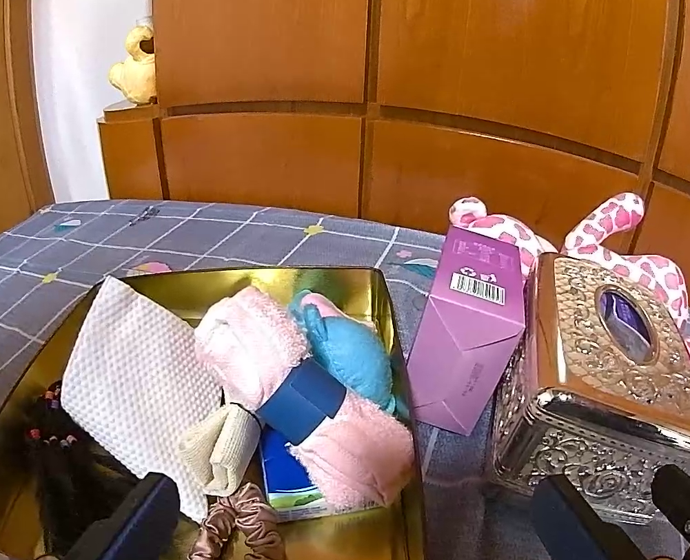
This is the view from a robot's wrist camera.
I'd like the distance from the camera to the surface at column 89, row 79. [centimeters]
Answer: About 130.8cm
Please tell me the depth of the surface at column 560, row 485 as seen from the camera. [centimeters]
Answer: About 8.4cm
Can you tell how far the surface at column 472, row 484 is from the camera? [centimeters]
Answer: About 23.8cm
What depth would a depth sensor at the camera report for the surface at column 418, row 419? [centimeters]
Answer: About 28.2cm
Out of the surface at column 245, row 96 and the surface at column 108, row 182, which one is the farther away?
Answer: The surface at column 108, row 182
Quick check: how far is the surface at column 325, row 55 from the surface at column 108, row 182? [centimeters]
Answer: About 58.0cm
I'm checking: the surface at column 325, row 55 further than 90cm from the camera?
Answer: No
